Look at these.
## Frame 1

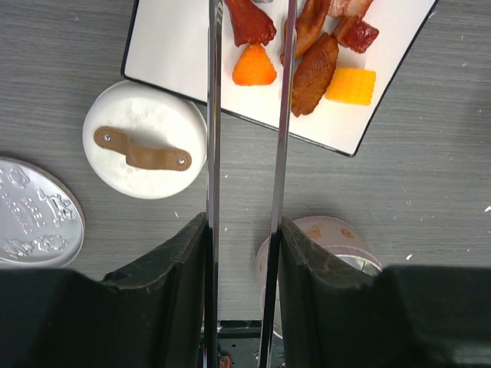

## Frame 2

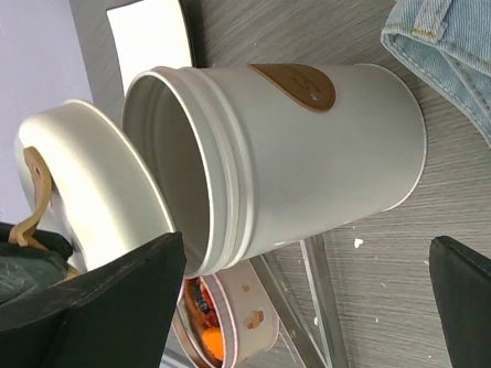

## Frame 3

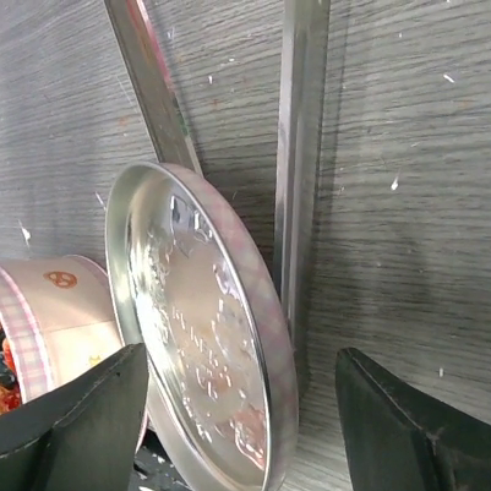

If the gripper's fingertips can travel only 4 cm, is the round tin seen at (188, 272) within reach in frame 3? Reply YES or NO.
NO

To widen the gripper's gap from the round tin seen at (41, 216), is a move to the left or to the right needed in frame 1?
right

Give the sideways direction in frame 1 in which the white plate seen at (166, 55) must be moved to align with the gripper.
right

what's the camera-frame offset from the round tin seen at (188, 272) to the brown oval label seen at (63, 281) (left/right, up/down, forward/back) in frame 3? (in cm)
7.1 cm left, then 0.1 cm down, then 5.2 cm forward

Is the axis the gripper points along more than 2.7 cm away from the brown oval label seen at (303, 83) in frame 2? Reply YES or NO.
NO

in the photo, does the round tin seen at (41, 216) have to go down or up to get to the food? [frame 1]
up

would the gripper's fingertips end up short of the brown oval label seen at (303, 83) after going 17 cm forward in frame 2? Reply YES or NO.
NO

